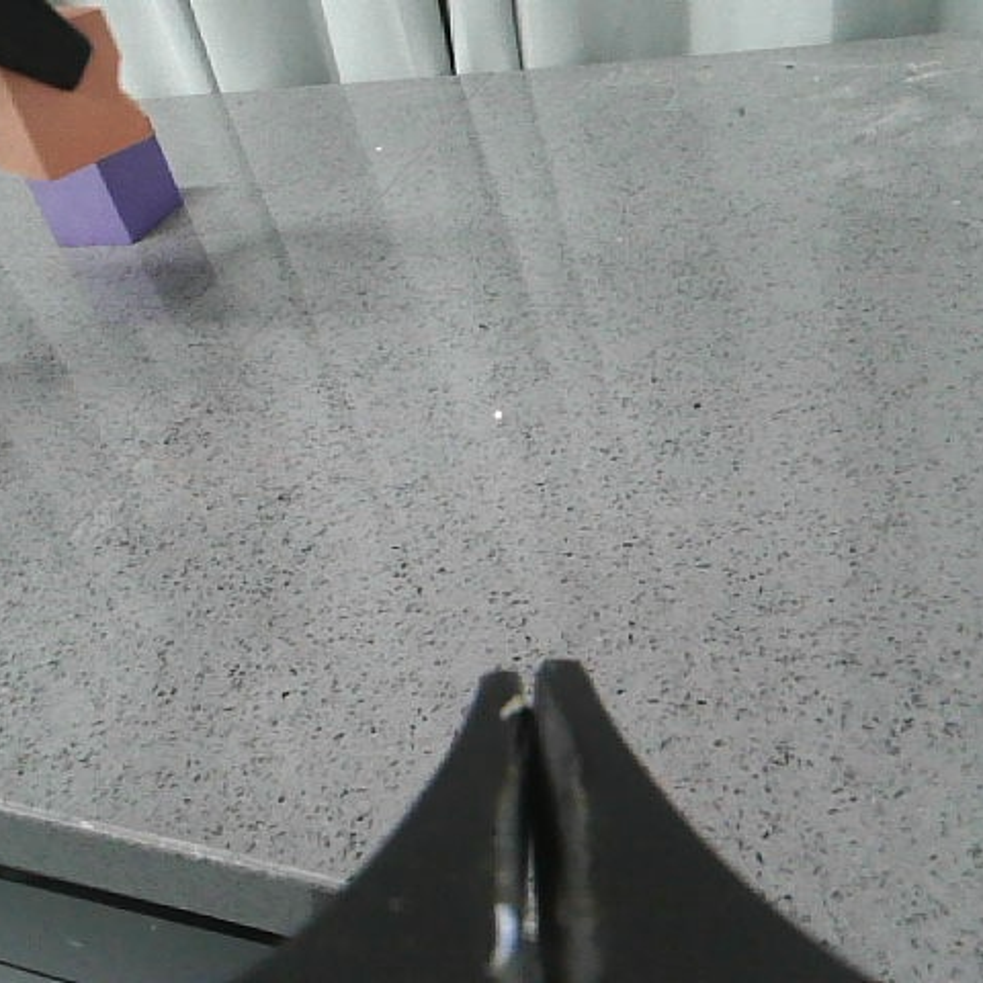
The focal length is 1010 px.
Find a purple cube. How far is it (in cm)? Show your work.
Location: (109, 203)
Edge pixels: (49, 223), (173, 178)
Size in pixels = √((173 - 49)² + (223 - 178)²) = 132 px
True size ≈ 8.2 cm
Depth = focal length × true size / size in pixels = 1010 × 8.2 / 132 = 62.7 cm
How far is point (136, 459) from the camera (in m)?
0.445
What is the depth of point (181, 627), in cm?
35.6
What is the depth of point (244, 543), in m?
0.386
